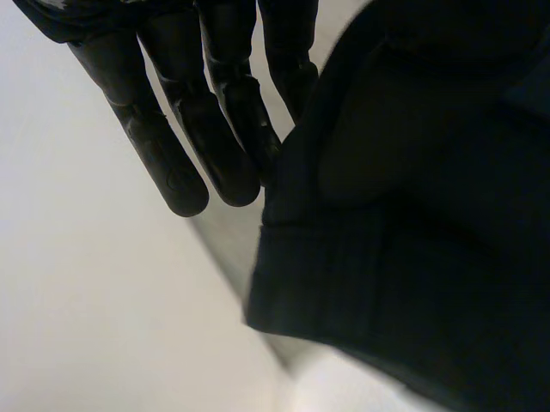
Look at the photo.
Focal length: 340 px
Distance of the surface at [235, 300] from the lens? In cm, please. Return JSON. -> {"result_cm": 59.4}
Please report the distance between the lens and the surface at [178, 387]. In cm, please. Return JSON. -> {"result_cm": 57.9}
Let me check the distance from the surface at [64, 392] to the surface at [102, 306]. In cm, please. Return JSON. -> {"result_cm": 15.9}
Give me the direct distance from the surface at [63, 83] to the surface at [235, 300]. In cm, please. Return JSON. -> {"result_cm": 45.5}
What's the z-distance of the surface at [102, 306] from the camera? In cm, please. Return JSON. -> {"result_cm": 56.2}
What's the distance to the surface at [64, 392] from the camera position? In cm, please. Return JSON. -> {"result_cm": 56.2}
